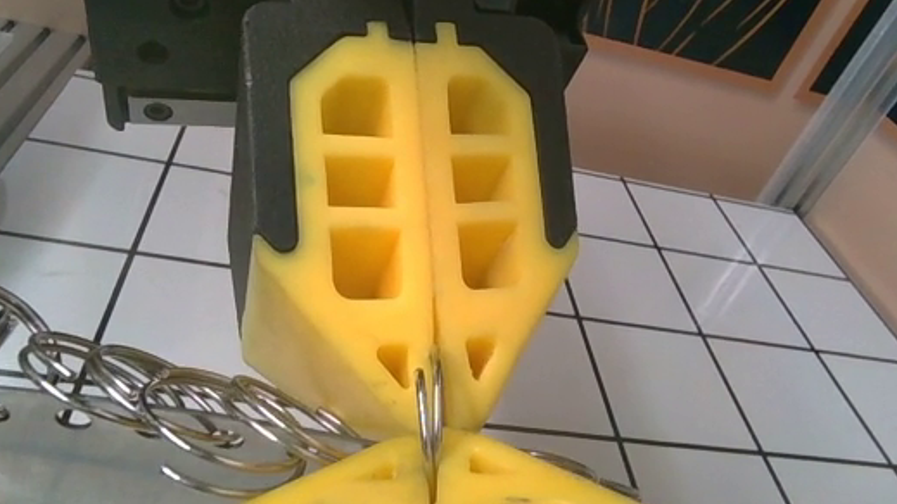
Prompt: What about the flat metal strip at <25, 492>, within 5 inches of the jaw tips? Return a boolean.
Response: False

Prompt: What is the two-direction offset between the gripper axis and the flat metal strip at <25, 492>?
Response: Left: 6.8 inches, down: 6.4 inches

